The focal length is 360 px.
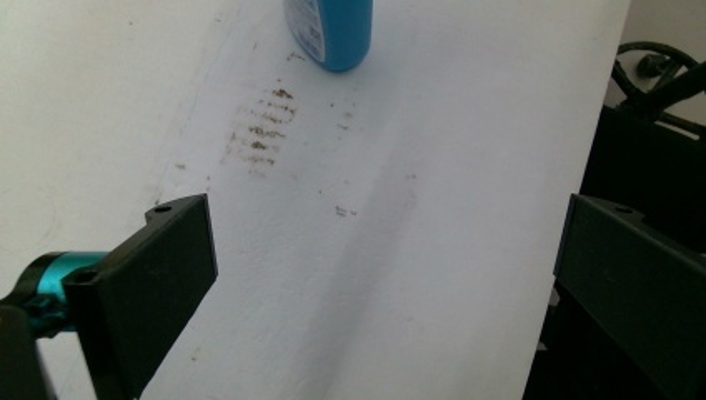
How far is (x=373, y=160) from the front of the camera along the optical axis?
0.275m

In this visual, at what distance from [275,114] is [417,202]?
12.9 cm

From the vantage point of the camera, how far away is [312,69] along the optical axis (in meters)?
0.288

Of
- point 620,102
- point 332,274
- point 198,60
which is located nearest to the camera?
point 332,274

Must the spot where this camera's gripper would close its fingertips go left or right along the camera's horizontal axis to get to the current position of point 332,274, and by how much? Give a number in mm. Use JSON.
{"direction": "left", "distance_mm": 25}

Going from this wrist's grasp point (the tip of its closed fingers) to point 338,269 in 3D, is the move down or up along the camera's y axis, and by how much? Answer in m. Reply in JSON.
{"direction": "down", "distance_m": 0.042}

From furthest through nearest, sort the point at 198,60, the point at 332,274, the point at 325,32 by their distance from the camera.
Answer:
the point at 198,60 > the point at 332,274 > the point at 325,32

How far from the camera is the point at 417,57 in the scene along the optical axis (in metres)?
0.290

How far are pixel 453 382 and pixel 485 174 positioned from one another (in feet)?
0.496

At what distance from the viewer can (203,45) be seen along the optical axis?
292mm

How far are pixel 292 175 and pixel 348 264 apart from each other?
7.8 cm

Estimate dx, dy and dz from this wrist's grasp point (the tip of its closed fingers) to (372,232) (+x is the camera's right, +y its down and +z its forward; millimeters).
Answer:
(4, 16, 153)

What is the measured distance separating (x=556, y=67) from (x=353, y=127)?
17.2 centimetres

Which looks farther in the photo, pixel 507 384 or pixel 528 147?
pixel 528 147

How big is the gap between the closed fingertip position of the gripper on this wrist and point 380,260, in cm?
15.4

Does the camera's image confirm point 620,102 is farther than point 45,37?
Yes

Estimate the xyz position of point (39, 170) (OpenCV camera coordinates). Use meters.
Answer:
(-0.239, -0.022, 0.273)

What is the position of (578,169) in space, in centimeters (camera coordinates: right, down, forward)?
(17.3, -2.4, 27.5)

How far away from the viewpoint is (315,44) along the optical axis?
25.8 centimetres

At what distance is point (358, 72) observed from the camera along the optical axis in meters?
0.288

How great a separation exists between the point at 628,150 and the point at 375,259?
0.231 m

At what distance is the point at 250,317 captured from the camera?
10.04 inches

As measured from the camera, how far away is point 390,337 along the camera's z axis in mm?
254

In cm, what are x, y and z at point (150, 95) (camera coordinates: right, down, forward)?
(-16.0, -8.2, 28.4)

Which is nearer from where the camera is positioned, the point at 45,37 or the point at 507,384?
the point at 507,384

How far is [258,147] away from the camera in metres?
0.277

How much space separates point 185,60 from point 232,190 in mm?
115
